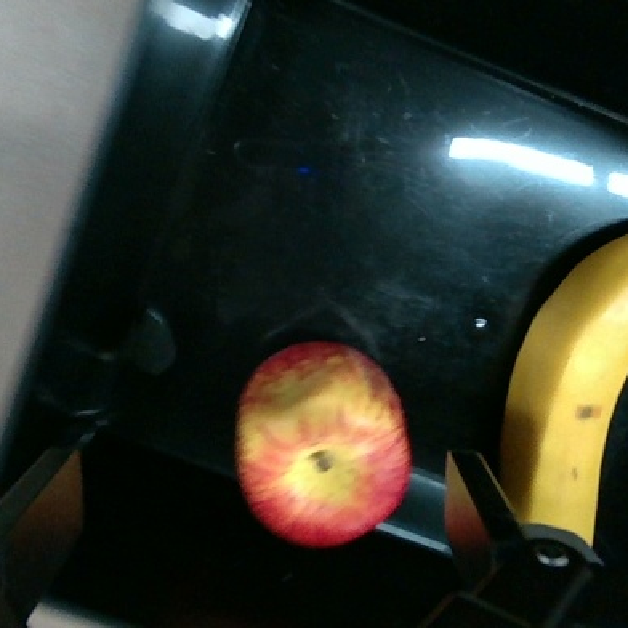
For the apple to end up at the banana, does it shift right or left?
Answer:
right
Is a gripper opening of 9.5 cm too small to fit around the apple? Answer yes or no.
Answer:
no
